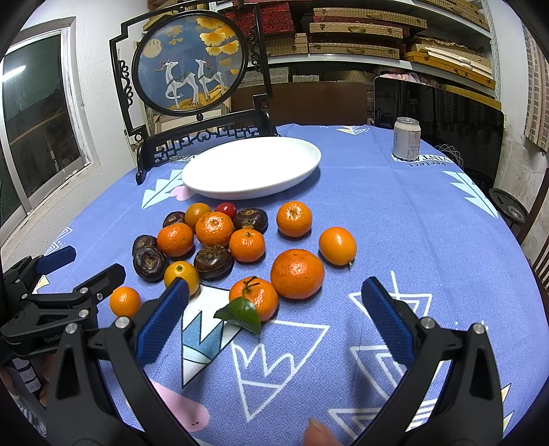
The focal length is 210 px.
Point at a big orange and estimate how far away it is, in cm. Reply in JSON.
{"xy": [296, 271], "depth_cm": 16.1}
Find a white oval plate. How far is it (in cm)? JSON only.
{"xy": [252, 167], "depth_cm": 39.9}
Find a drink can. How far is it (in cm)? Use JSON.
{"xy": [407, 140], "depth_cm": 36.4}
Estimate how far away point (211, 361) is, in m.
0.134
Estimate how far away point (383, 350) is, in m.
0.123
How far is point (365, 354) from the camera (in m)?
0.124
